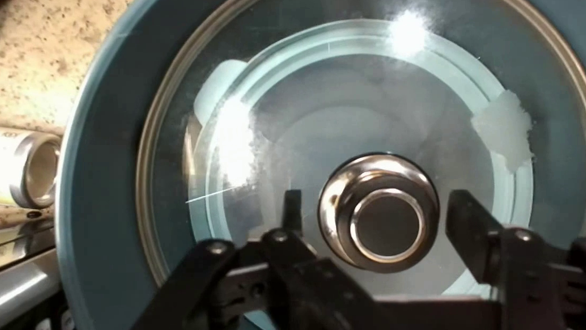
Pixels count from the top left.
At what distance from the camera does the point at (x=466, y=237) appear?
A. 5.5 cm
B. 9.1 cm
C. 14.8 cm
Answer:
C.
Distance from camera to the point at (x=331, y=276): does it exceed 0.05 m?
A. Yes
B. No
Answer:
A.
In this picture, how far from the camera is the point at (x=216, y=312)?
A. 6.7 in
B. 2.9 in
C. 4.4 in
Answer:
C.
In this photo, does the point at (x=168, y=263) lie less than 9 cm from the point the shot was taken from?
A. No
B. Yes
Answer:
A.
